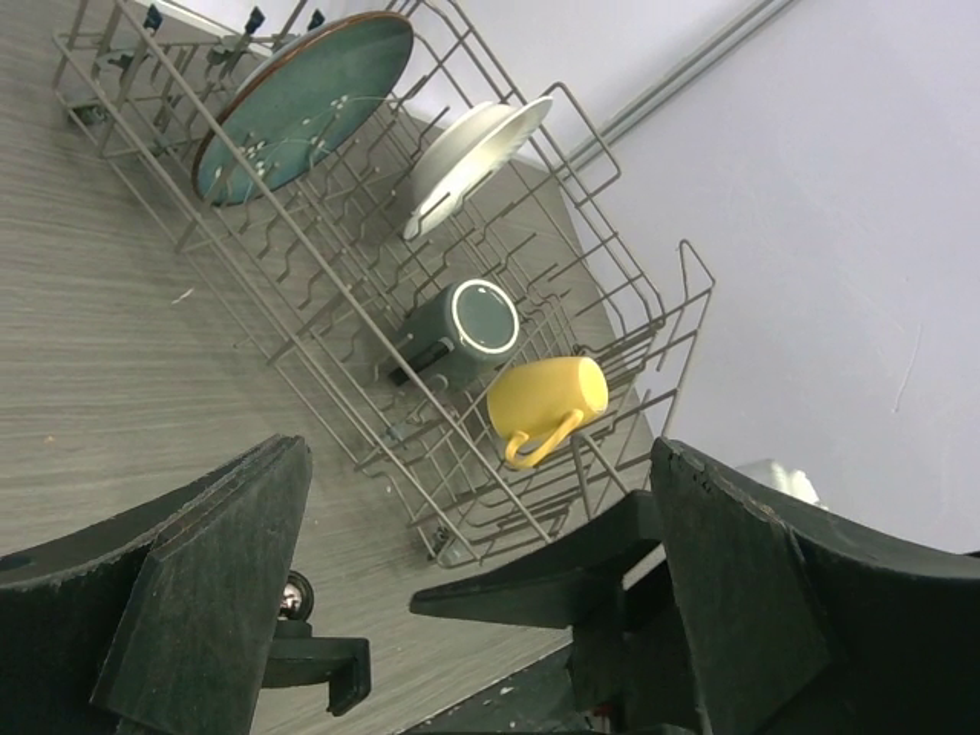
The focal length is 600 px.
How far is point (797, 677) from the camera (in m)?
0.079
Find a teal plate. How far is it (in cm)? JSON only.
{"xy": [314, 92], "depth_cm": 48.6}
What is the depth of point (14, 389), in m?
0.380
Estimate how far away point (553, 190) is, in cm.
103.8
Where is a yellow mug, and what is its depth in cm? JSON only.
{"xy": [542, 398], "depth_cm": 57.6}
